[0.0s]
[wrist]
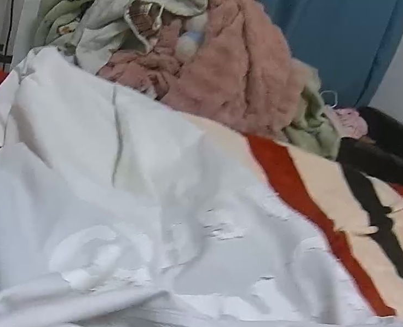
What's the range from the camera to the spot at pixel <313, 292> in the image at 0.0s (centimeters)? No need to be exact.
approximately 26 centimetres

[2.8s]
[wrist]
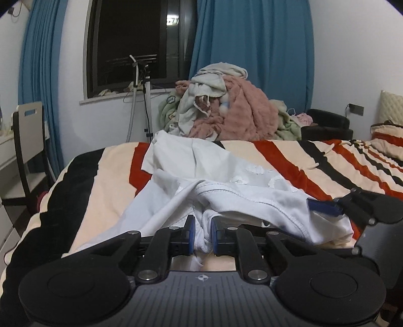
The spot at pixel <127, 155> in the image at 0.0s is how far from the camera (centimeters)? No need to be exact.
approximately 35 centimetres

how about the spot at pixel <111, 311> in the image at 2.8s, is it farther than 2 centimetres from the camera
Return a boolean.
true

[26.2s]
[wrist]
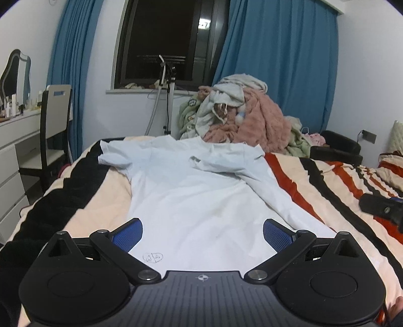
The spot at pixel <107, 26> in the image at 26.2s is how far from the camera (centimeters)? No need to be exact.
approximately 120 centimetres

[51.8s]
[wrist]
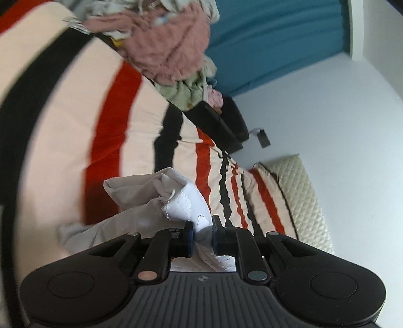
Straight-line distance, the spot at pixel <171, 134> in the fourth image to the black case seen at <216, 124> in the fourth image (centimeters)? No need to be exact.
approximately 81 centimetres

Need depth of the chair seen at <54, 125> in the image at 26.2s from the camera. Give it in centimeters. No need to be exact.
approximately 92 centimetres

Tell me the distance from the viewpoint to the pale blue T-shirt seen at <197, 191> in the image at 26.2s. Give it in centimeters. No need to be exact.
approximately 42 centimetres

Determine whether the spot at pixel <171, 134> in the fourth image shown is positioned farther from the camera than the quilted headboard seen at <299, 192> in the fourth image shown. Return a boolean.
false

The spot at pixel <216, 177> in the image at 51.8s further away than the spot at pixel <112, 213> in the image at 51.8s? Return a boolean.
true

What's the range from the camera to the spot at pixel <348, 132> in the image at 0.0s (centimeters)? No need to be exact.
approximately 152 centimetres

